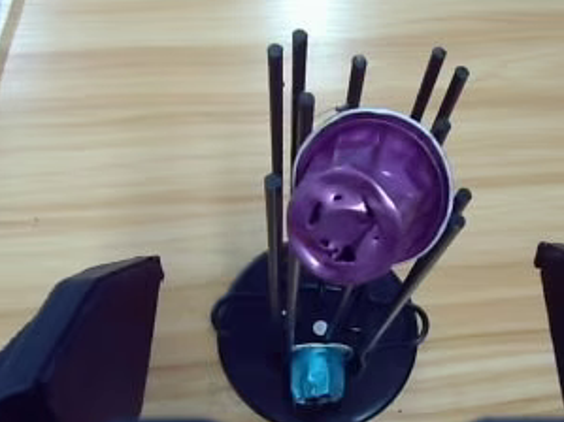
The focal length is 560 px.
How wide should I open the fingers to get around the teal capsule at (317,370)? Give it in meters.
0.024 meters
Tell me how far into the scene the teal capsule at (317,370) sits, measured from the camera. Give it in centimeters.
23.6 centimeters
